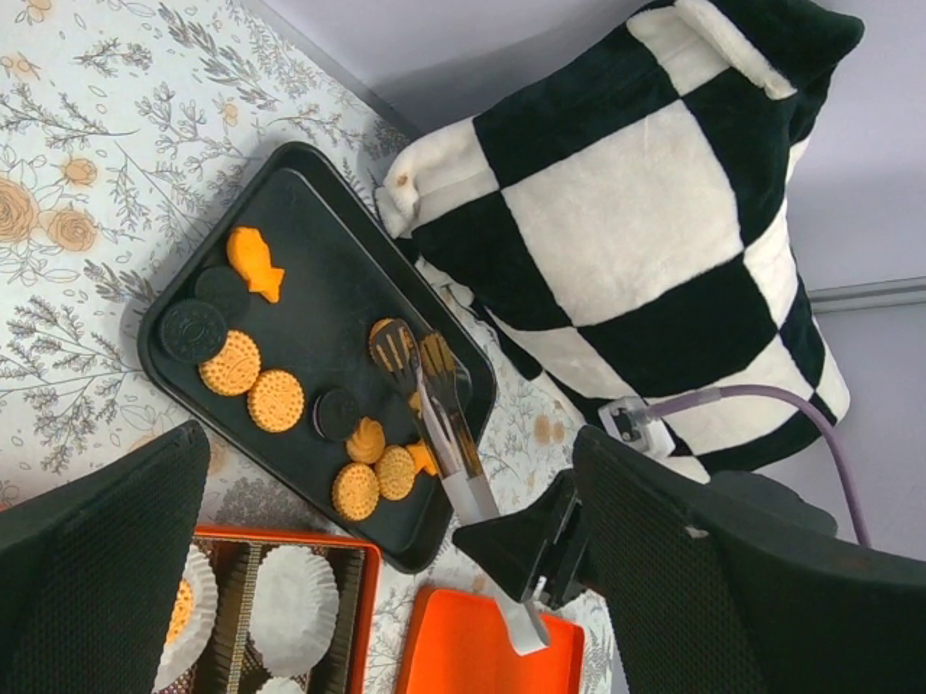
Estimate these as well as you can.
### Considering the gripper fingers open to 6.9 centimetres, is the small orange cookie at pixel (x=277, y=393) too wide to fit between them? Reply YES or NO.
NO.

### Across the image, toward the black tray at pixel (x=353, y=285), which way does the dark cookie at pixel (x=191, y=324) need to go? Left or right?
Right.

### If the orange fish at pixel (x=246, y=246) is your reference, is the small orange cookie at pixel (x=277, y=393) up or down in this image?
Down.

### Is the dark cookie at pixel (x=191, y=324) narrow enough to fit in a gripper that opens to 2 centimetres? Reply YES or NO.
NO.

